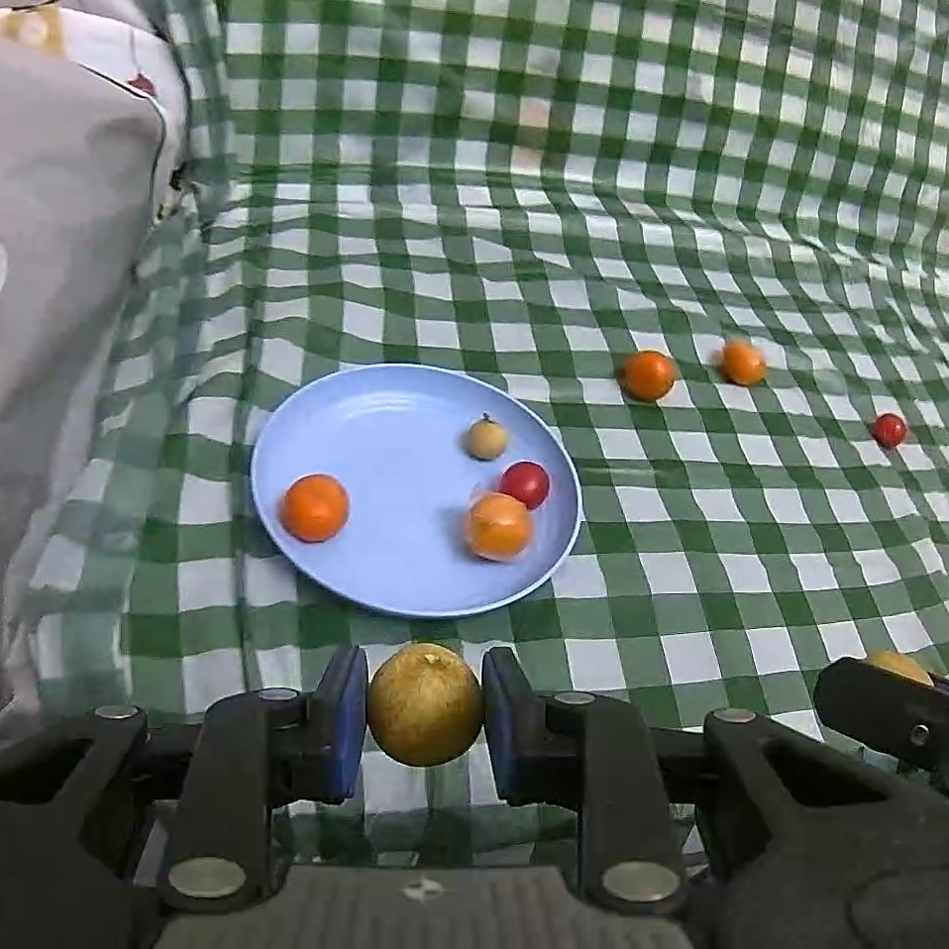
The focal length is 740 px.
Turned a quarter turn counterclockwise, would the red tomato at (523, 482) sit above the red fruit at (886, 429) in the picture?
No.
Suppose the image is rotated so its left edge becomes the top edge. Would the red tomato at (523, 482) be below or above the red fruit at (886, 429)?
Above.
